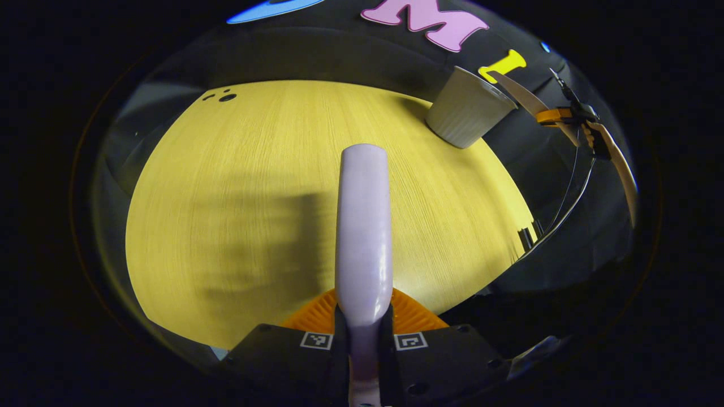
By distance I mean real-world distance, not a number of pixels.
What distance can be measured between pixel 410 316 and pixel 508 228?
41.5cm

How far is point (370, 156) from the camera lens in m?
0.137

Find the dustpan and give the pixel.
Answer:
(517,94)

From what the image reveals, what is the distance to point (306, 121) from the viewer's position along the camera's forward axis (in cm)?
30.0

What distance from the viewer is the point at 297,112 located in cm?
30.9

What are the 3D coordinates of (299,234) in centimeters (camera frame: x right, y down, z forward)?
(-7.3, 3.7, 20.3)

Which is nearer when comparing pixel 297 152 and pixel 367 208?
pixel 367 208

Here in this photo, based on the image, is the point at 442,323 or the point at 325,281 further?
the point at 325,281

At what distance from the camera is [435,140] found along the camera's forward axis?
0.401 meters

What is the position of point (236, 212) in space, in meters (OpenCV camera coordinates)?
(-0.158, 0.007, 0.189)

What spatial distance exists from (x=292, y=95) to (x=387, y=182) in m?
0.403

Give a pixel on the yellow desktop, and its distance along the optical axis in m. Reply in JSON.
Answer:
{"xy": [237, 186], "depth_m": 0.204}

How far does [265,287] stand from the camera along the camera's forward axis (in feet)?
0.527

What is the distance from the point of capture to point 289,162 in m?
0.246

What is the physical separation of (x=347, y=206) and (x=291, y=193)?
13.3cm

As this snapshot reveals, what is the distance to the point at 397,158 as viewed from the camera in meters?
0.317

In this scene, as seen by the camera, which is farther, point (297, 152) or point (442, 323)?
point (297, 152)

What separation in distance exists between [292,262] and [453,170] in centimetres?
37.0

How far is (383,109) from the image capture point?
1.330 feet

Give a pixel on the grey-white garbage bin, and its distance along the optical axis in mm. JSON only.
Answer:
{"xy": [469, 110], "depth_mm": 311}
